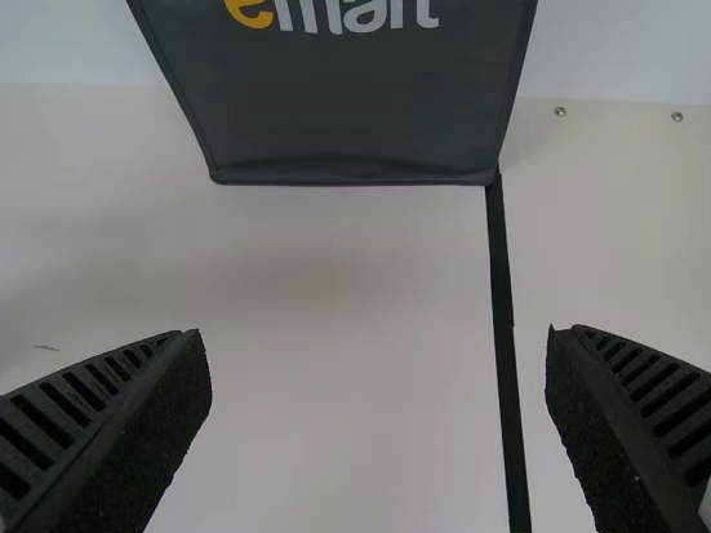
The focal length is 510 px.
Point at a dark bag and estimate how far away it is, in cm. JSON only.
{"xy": [300, 90], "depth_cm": 41.5}
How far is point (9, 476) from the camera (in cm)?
7.0
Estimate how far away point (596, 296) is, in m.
0.490
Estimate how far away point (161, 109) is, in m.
0.564
